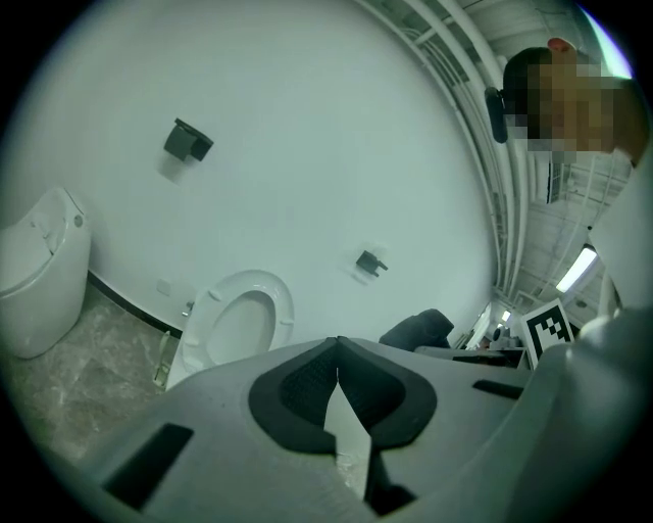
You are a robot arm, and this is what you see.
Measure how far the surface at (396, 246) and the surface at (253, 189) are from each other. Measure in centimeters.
I get 92.9 centimeters.
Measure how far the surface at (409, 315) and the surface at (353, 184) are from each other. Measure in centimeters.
I get 130.5 centimeters.
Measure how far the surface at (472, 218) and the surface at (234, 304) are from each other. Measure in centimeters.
I get 211.6 centimeters.
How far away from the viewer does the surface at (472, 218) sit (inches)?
The camera is 50.8 inches from the surface at (472, 218).
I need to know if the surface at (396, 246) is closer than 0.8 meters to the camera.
no
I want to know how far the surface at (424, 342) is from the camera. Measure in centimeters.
15.8 centimeters, roughly.
